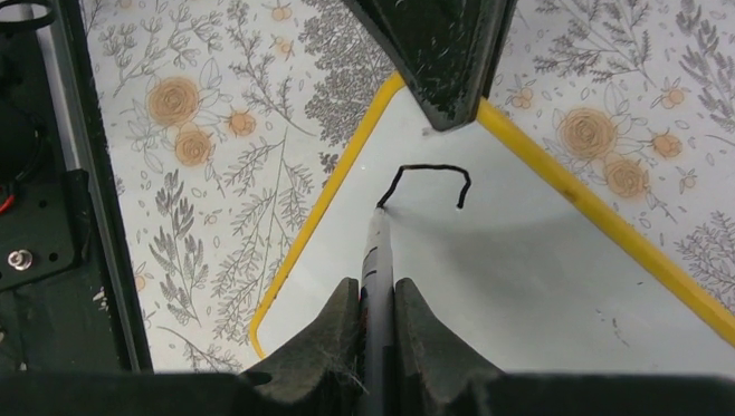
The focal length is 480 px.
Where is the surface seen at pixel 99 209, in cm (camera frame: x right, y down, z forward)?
(-19.3, 0.1, 35.1)

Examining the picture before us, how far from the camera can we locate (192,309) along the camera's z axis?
12.98 inches

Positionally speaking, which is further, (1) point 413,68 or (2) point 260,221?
(2) point 260,221

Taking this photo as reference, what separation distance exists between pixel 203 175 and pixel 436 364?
12.00 inches

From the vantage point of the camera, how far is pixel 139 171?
35.7 cm

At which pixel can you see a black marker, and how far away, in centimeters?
(378, 249), 15.7 centimeters

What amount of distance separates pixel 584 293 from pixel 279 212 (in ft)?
0.750

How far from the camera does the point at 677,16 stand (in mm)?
360

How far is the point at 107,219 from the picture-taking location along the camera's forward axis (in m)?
0.349

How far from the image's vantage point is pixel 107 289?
337 millimetres

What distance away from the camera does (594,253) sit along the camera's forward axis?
0.152m

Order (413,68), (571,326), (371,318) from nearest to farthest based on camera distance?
(371,318) < (413,68) < (571,326)

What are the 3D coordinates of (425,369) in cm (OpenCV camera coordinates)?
(0.9, 2.7, 7.8)

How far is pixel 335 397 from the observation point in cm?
7.2

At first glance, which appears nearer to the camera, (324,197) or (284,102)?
(324,197)

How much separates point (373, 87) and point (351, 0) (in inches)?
8.75

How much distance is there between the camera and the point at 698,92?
0.344 metres

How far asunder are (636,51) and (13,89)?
0.466 meters
